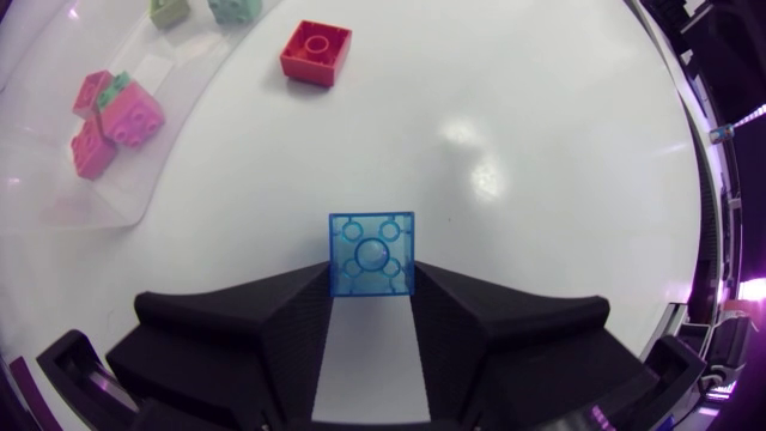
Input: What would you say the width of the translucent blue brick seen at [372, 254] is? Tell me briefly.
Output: The translucent blue brick seen at [372, 254] measures 1.3 in across.
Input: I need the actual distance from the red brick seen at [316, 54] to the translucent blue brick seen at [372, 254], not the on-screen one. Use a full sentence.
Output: Between the red brick seen at [316, 54] and the translucent blue brick seen at [372, 254], the distance is 4.3 in.
